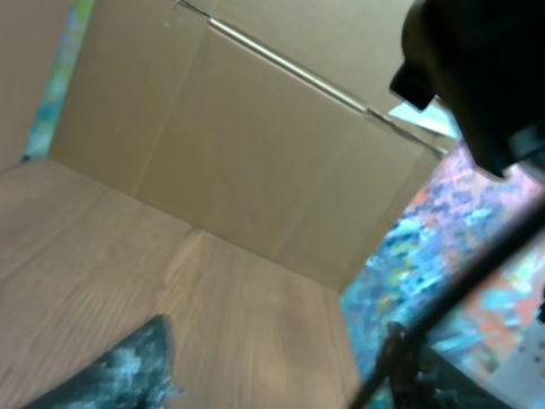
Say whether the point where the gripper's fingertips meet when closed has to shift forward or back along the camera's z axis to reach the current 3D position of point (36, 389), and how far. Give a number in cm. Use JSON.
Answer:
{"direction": "forward", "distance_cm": 33.6}

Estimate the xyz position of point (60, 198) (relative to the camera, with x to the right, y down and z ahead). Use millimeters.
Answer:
(-433, -13, 762)

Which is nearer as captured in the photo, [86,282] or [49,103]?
[86,282]

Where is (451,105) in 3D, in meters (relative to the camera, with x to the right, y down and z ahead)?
(0.058, -0.032, 0.117)

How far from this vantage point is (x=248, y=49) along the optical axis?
766 mm

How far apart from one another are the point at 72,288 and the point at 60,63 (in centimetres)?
47.3

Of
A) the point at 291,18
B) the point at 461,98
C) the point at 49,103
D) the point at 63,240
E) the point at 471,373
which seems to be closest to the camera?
the point at 461,98

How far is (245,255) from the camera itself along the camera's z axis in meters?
0.928

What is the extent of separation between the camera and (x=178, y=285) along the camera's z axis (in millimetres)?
705

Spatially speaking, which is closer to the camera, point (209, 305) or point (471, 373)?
point (209, 305)

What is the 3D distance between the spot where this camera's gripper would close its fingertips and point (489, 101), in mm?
93

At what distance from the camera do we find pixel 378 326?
3.541ft

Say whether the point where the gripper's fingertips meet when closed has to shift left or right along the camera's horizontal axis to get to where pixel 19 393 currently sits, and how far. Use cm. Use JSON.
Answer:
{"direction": "left", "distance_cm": 28.7}

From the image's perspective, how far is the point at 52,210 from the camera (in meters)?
0.714

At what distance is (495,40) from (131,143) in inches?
33.29

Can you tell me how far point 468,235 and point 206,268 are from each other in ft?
2.214

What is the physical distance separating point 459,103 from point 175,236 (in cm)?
78.7

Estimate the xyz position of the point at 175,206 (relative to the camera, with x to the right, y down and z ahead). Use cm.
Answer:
(-23.7, 0.4, 91.0)

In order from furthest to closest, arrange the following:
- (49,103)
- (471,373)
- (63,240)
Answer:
(471,373)
(49,103)
(63,240)

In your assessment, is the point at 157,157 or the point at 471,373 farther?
the point at 471,373

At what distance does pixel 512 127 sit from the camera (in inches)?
4.46

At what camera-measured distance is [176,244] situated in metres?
0.818

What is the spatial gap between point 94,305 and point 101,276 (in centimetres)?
6.8

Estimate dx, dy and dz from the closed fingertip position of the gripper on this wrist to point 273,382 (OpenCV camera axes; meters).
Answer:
(0.000, 0.262, 0.517)

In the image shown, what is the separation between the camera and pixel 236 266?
34.02 inches

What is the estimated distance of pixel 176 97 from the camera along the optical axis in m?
0.804

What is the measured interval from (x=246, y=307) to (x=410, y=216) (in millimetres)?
479
